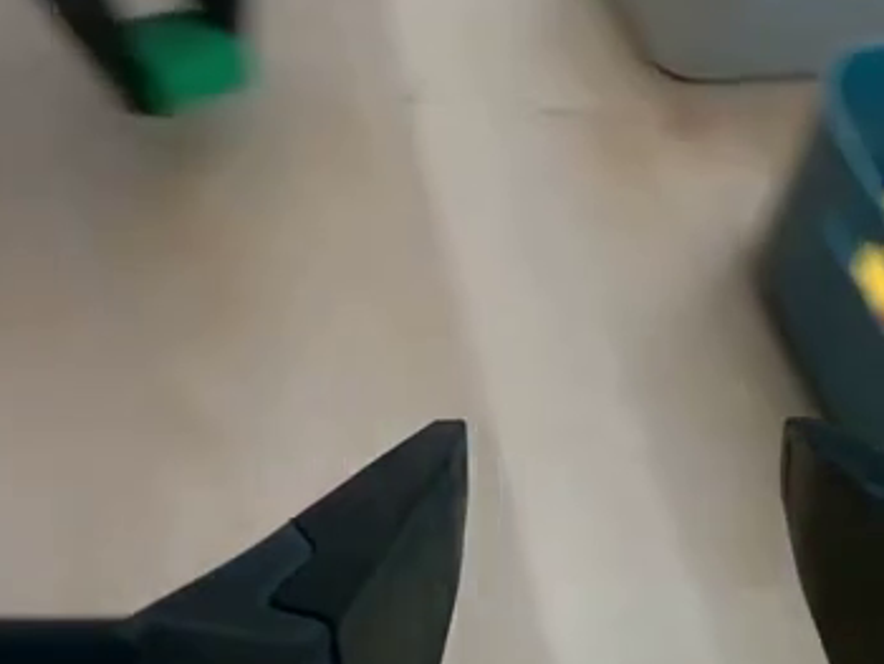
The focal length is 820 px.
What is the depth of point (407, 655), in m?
0.079
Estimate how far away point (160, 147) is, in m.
0.270
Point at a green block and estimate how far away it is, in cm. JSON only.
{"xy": [193, 56], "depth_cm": 25.1}
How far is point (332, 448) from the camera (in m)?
0.228
